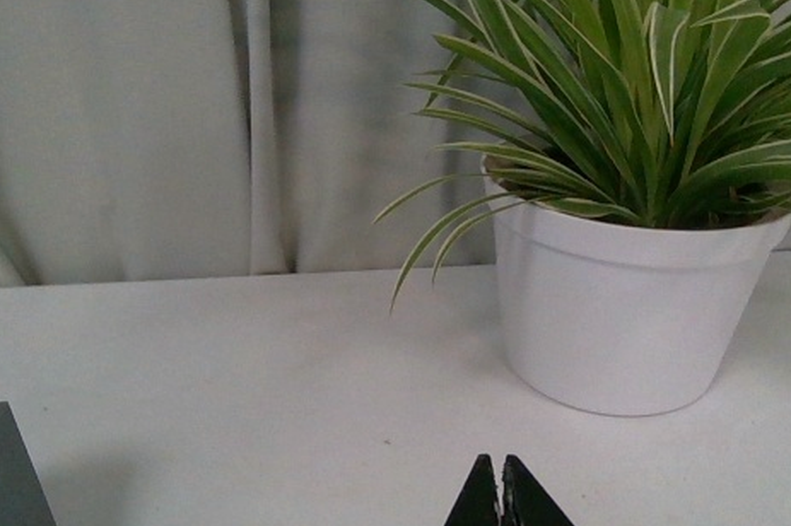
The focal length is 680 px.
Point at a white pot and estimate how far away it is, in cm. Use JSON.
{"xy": [619, 316], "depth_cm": 36.7}
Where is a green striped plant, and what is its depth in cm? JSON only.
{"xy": [699, 52], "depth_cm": 30.9}
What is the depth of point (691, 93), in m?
0.321
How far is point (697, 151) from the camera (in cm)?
35.3
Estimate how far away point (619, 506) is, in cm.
35.0
